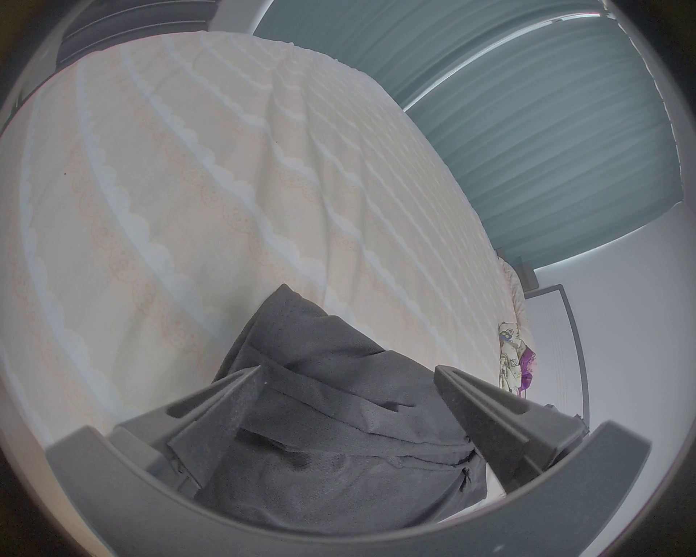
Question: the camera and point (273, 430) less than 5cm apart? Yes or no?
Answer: no

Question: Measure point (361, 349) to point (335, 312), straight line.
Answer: 3.8cm

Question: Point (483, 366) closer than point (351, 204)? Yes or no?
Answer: no

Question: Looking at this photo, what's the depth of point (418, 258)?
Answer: 28.5cm

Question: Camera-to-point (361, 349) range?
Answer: 14.9cm

